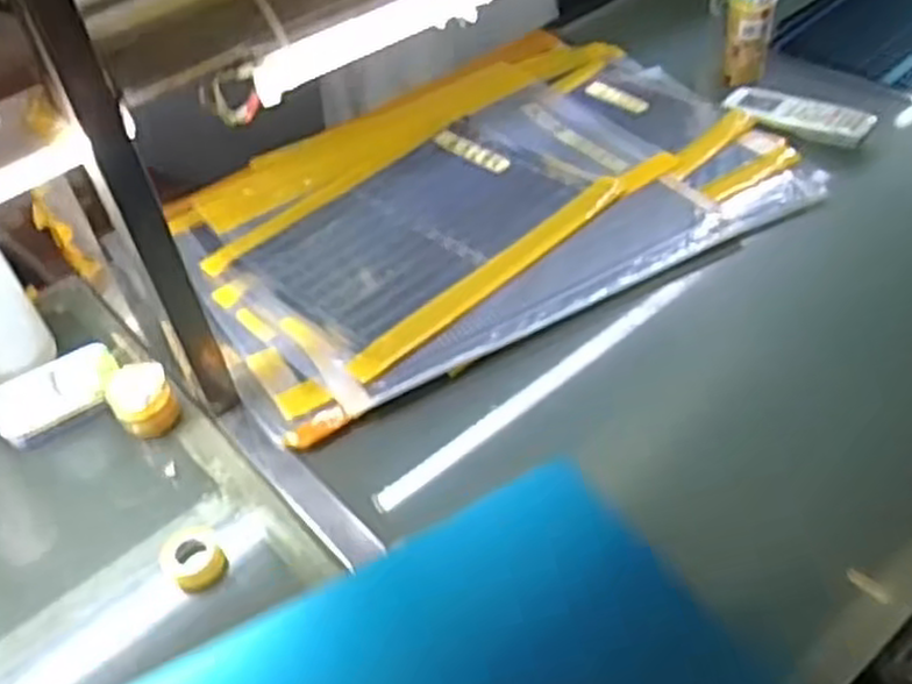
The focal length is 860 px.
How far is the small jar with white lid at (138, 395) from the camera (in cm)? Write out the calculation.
Endpoints: (125, 364), (157, 437)
True size ≈ 7.0 cm
Apparent size = √((157 − 125)² + (437 − 364)²) = 80 px
Depth = focal length × true size / apparent size = 860 × 7.0 / 80 = 75.2 cm
